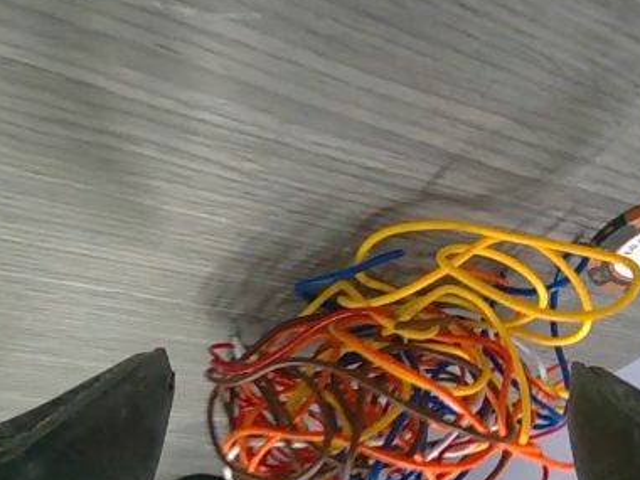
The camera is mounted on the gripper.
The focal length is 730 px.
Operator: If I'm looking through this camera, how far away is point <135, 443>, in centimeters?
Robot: Around 13.0 cm.
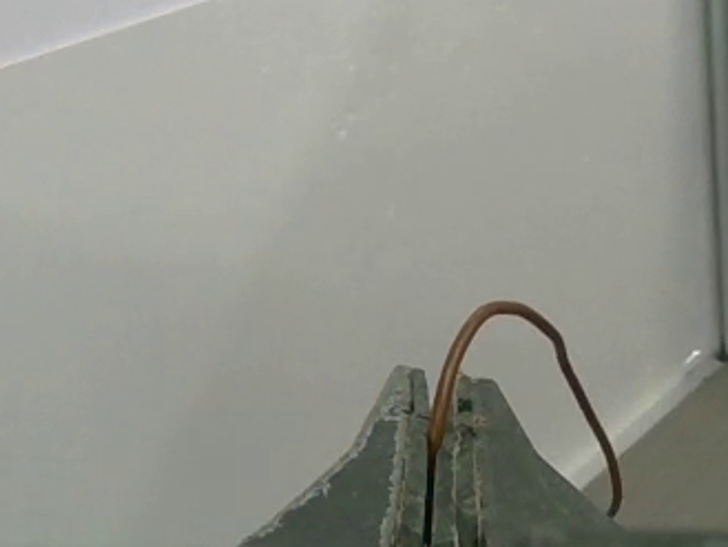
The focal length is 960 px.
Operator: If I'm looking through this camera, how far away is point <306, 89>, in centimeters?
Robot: Around 69.1 cm.
